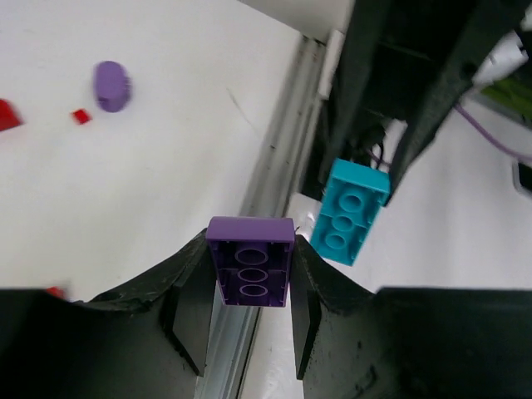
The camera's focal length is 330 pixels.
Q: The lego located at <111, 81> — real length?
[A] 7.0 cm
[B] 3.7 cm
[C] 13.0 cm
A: A
